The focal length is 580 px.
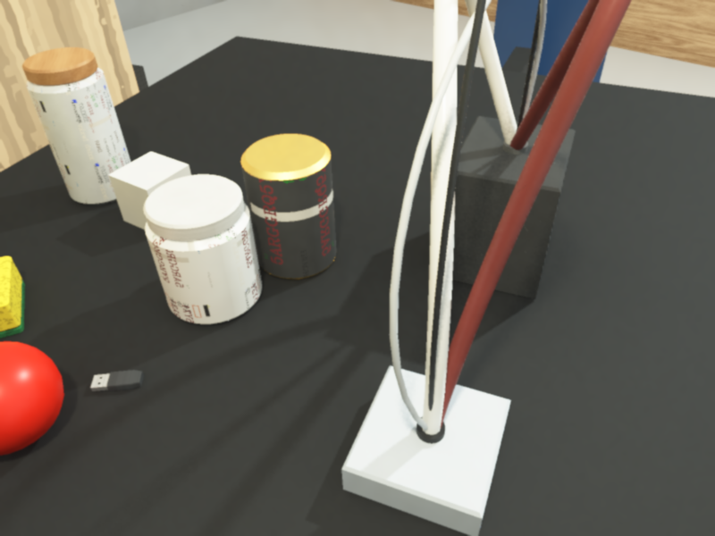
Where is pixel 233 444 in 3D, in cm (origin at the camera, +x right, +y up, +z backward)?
(-8.4, -11.9, -39.3)

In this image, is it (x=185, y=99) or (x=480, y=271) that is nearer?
(x=480, y=271)

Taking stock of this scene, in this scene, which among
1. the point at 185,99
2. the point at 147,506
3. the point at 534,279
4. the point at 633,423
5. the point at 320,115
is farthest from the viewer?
the point at 185,99

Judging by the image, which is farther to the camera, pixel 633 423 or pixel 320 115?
pixel 320 115

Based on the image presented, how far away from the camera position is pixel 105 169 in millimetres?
600

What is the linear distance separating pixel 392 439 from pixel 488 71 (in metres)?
0.279

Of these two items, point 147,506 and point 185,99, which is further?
point 185,99

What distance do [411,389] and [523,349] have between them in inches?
4.41

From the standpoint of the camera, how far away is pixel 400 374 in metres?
0.294

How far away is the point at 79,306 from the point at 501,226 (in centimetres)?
38.3

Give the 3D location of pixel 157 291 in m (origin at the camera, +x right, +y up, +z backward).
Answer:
(-0.177, -0.021, -0.515)

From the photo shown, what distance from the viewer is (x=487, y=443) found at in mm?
358

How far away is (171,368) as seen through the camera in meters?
0.446

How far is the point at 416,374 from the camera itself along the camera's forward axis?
1.317 feet

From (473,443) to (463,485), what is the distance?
1.16 inches

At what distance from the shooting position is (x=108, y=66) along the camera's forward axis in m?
1.149

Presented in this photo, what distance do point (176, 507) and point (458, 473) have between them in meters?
0.175

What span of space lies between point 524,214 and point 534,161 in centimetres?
2.8

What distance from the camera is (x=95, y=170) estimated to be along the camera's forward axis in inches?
23.45

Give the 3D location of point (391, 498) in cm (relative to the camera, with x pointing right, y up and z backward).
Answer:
(2.1, -13.9, -34.8)

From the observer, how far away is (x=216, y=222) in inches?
16.69

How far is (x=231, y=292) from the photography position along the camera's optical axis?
463mm

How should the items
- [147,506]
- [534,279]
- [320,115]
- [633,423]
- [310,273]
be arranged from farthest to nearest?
[320,115] > [310,273] > [534,279] > [633,423] > [147,506]
